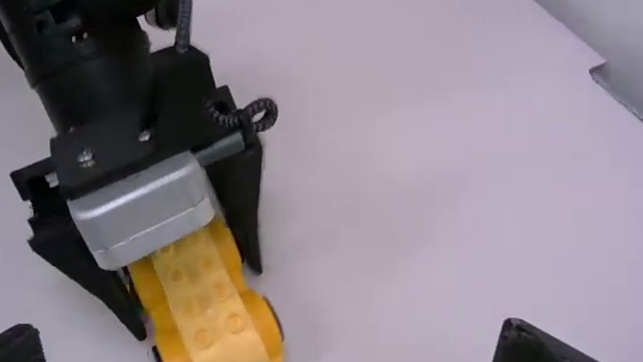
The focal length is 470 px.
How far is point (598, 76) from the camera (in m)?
0.39
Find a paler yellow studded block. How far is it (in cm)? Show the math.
Location: (217, 329)
Opposite edges: (155, 344), (254, 291)
Size in the image = sqrt((254 - 155)^2 + (344 - 291)^2) = 112 px
True size: about 5.2 cm
Depth = focal length * true size / size in the image = 470 * 5.2 / 112 = 21.8 cm
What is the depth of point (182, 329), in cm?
21.2
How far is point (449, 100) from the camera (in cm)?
35.7
